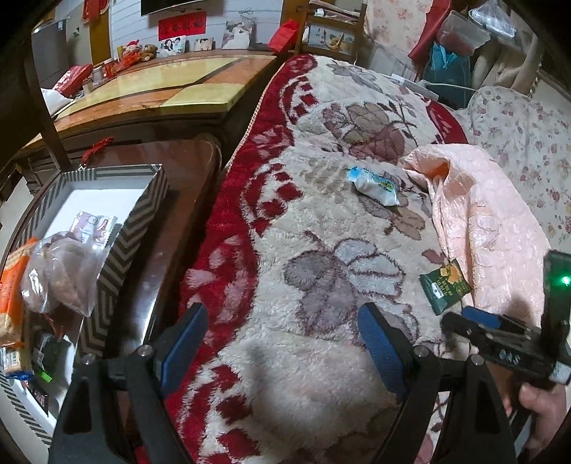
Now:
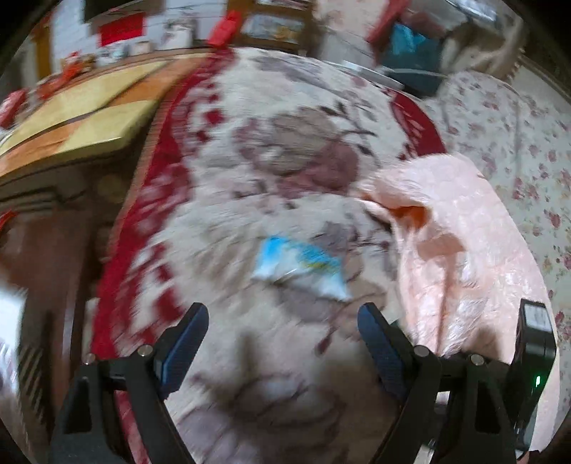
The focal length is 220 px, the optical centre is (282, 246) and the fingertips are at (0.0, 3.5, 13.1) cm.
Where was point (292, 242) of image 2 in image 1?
[367, 170]
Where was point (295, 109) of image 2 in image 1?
[362, 102]
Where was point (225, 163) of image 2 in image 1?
[315, 130]
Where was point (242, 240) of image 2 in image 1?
[334, 169]
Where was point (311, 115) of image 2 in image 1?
[373, 108]
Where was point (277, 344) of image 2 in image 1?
[361, 222]
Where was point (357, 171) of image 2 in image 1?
[403, 149]
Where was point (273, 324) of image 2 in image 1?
[356, 212]
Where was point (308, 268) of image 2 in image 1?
[378, 182]
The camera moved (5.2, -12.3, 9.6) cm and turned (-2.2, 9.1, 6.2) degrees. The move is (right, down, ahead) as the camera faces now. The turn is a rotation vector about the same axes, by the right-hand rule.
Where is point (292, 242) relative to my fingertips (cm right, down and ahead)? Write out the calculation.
Match in image 1: (367, 170)
Lens distortion: too large to triangulate
Depth: about 19.1 cm
Right of the camera = (x - centre x) * depth / focal length = (292 - 282) * 19.1 / 220 = 0.9 cm
Down from the camera = (y - centre y) * depth / focal length = (242 - 246) * 19.1 / 220 = -0.3 cm
From the fingertips = (right, down, depth) - fingertips = (0.9, -0.3, 19.1) - (0.0, 3.5, 13.1) = (0.9, -3.8, 6.0) cm
Between the fingers? no
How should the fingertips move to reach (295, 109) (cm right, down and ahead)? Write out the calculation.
Match in image 1: (362, 102)
Lens distortion: too large to triangulate
Depth: about 25.1 cm
Right of the camera: about 1.7 cm
Down from the camera: about -18.2 cm
From the fingertips = (right, down, depth) - fingertips = (1.7, -18.2, 25.1) - (0.0, 3.5, 13.1) = (1.7, -21.7, 12.0) cm
Between the fingers? no
